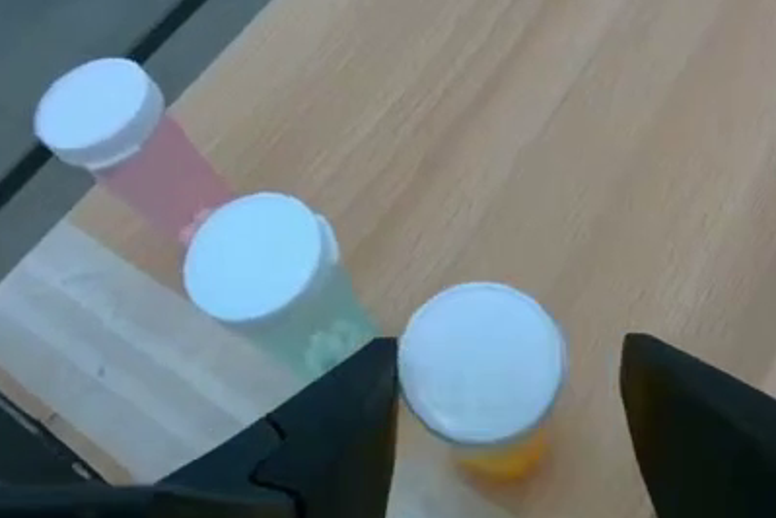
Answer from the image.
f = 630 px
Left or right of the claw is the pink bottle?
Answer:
left
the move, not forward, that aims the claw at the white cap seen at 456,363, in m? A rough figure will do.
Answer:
left 0.01, up 0.01
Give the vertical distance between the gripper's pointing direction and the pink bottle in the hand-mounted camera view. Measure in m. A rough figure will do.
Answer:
up 0.04
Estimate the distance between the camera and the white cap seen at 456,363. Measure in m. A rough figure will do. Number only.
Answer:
0.10
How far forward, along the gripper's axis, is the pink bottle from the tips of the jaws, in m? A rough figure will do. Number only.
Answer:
0.04
